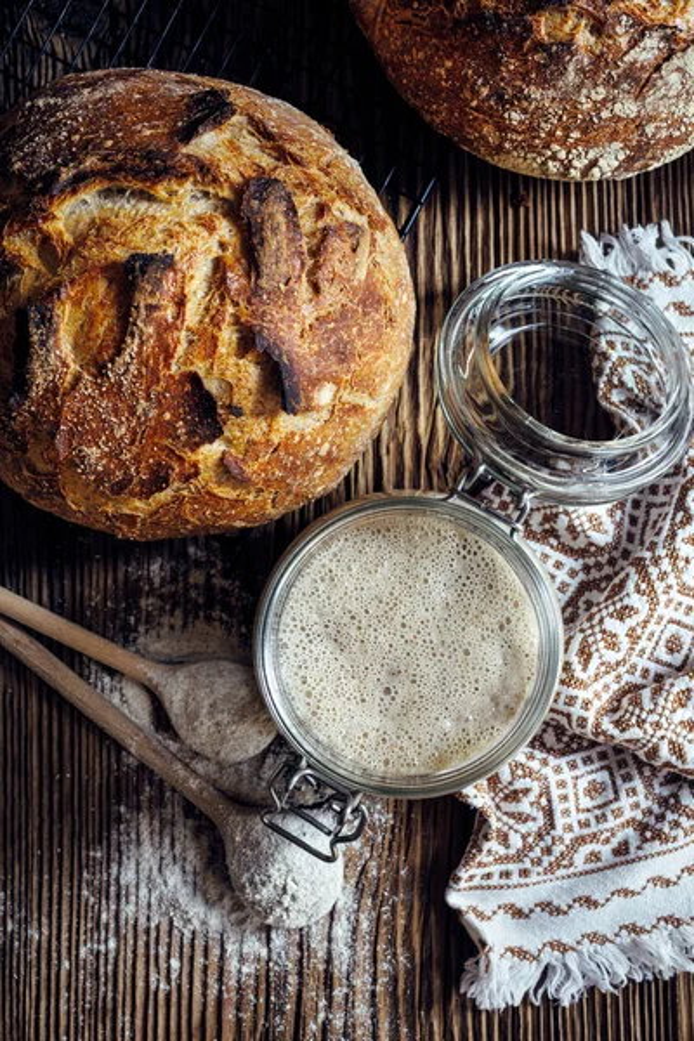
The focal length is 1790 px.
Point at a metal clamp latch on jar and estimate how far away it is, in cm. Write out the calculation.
Pixel: (318, 812)
Endpoints: (271, 778), (356, 838)
Size in pixels = √((356 - 271)² + (838 - 778)²) = 104 px
Physical size ≈ 3.3 cm
Depth = focal length × physical size / size in pixels = 1790 × 3.3 / 104 = 56.8 cm
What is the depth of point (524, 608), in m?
0.553
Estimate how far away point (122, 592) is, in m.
0.593
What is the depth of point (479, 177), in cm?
59.8
